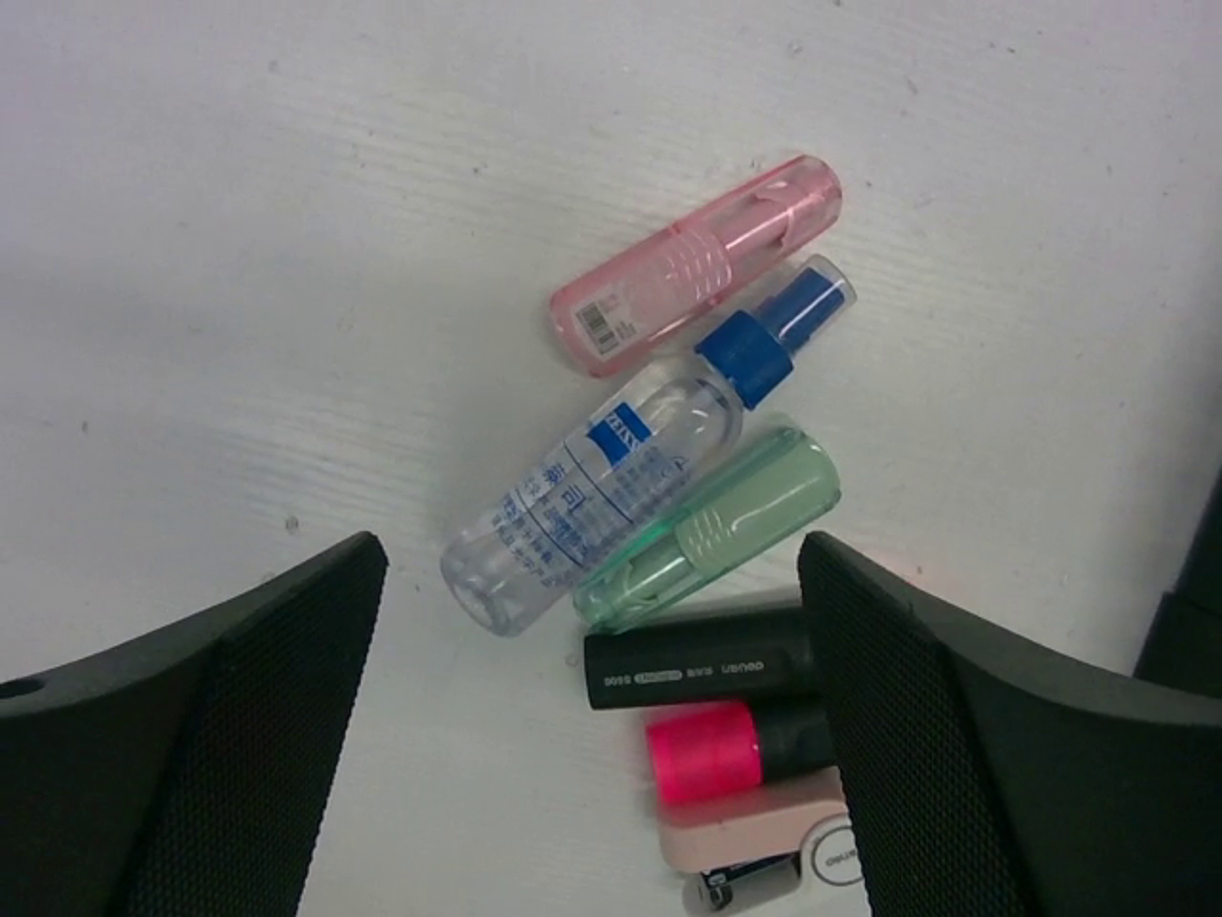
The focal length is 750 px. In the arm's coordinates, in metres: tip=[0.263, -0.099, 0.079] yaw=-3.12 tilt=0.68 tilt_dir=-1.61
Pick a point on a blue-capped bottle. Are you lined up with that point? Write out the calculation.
Blue-capped bottle: at (621, 469)
Where the gripper would land, going straight down: (579, 531)
Gap right in the image ≈ 0.010 m
Gap up in the image ≈ 0.016 m
Image right, in the arm's axes = (cos(yaw), sin(yaw)) = (cos(-3.12), sin(-3.12)) = (-1.000, -0.022)
Image up, in the arm's axes = (-sin(yaw), cos(yaw)) = (0.022, -1.000)
Move = gap right · image right + gap up · image up = 0.010 · (-1.000, -0.022) + 0.016 · (0.022, -1.000) = (-0.010, -0.016) m
New position = tip + move = (0.263, -0.099) + (-0.010, -0.016) = (0.253, -0.115) m
Distance to move = √((-0.010)² + (-0.016)²) = 0.019 m
Lined up (within 0.02 m)? 0.019 < 0.02, so yes
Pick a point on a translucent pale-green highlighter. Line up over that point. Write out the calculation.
Translucent pale-green highlighter: at (778, 486)
Where the gripper would land, going straight down: (579, 531)
Gap right in the image ≈ 0.055 m
Gap up in the image ≈ 0.009 m
Image right, in the arm's axes = (cos(yaw), sin(yaw)) = (cos(-3.12), sin(-3.12)) = (-1.000, -0.022)
Image up, in the arm's axes = (-sin(yaw), cos(yaw)) = (0.022, -1.000)
Move = gap right · image right + gap up · image up = 0.055 · (-1.000, -0.022) + 0.009 · (0.022, -1.000) = (-0.055, -0.010) m
New position = tip + move = (0.263, -0.099) + (-0.055, -0.010) = (0.208, -0.109) m
Distance to move = √((-0.055)² + (-0.010)²) = 0.056 m
Lined up before the move (within 0.02 m)? 0.056 ≥ 0.02, so no
